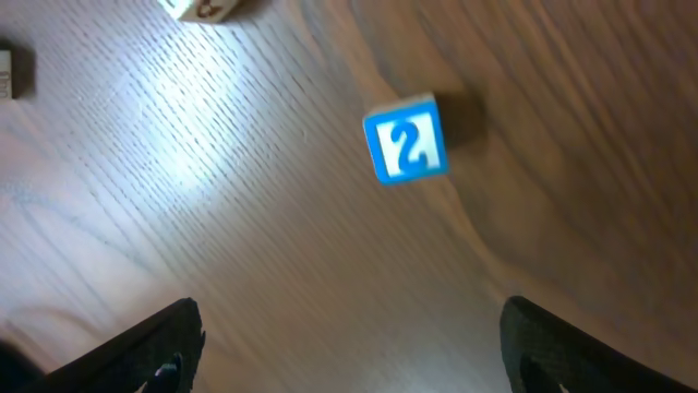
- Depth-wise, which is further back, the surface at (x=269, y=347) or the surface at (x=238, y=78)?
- The surface at (x=269, y=347).
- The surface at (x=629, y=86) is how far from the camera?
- ~5.8 inches.
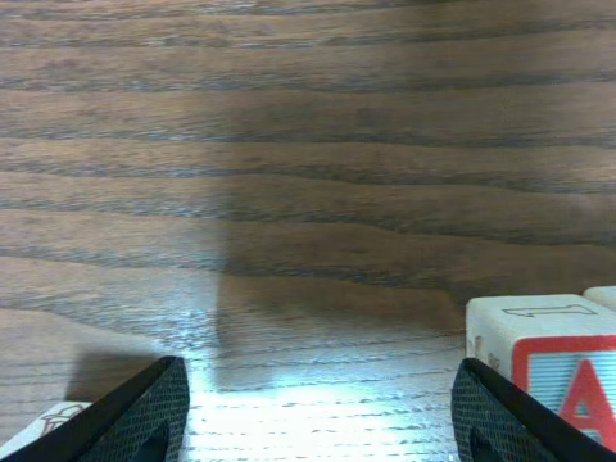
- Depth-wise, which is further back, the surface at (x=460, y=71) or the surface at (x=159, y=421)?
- The surface at (x=460, y=71).
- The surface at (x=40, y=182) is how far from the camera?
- ~4.5 inches.
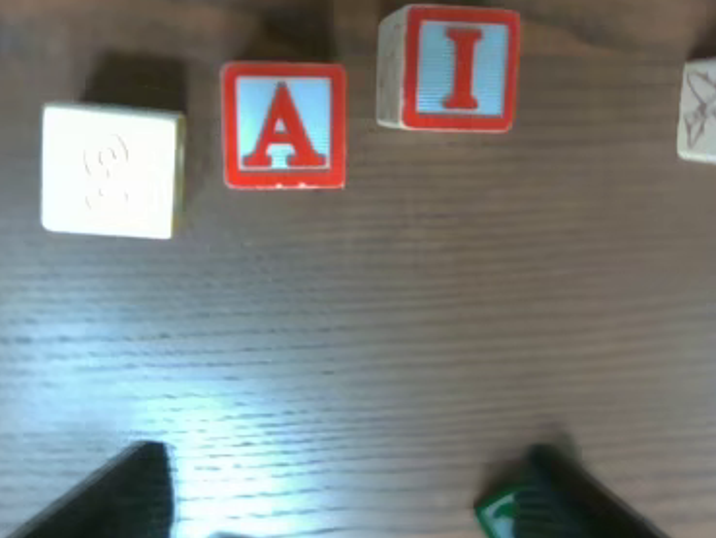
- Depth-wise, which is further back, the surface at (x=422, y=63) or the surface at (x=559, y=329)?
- The surface at (x=559, y=329).
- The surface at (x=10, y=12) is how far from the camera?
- ~6.3 inches.
